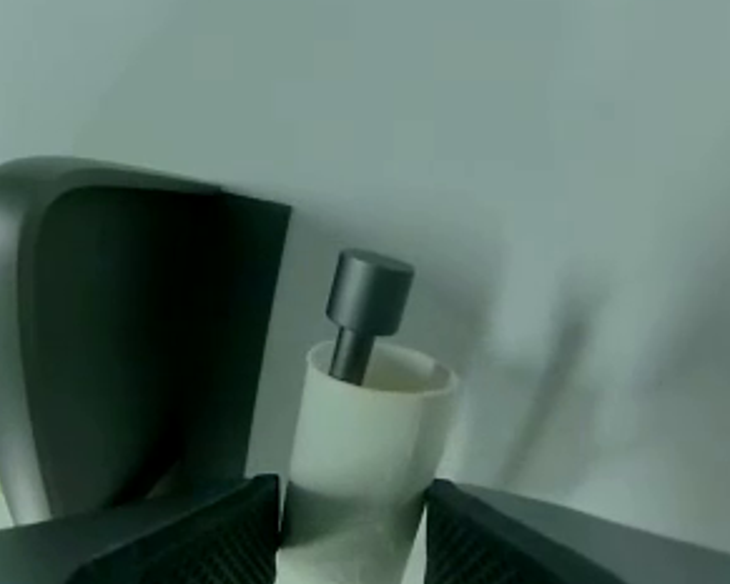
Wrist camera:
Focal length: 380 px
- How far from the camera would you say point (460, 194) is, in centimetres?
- Point (460, 194) has a depth from the camera of 13.6 cm.
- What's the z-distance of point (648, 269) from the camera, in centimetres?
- The distance from the camera to point (648, 269) is 13.4 cm.
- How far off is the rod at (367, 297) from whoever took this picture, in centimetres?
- The rod at (367, 297) has a depth from the camera of 7.6 cm.
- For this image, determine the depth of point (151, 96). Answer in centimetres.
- Seen from the camera, point (151, 96) lies at a depth of 13.2 cm.
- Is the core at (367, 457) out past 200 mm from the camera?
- No.
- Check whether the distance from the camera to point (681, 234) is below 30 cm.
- Yes.
